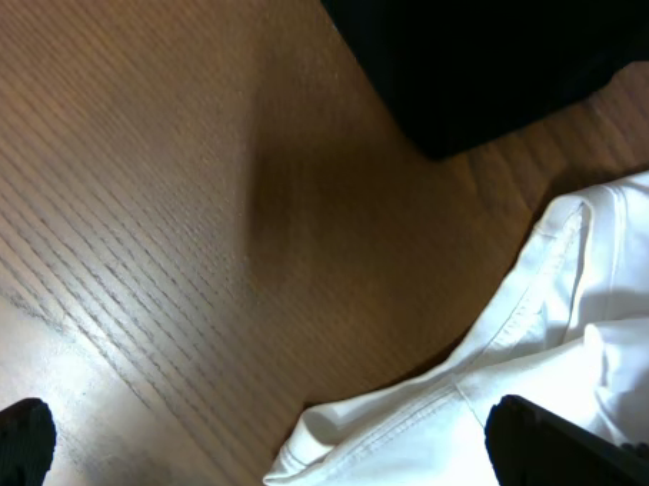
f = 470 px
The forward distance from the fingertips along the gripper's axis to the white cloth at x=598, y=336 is 10.9 centimetres.
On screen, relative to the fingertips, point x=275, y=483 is lower.
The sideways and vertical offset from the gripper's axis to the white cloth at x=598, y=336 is 15.5 centimetres right and 5.7 centimetres down.
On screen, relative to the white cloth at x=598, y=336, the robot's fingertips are lower.
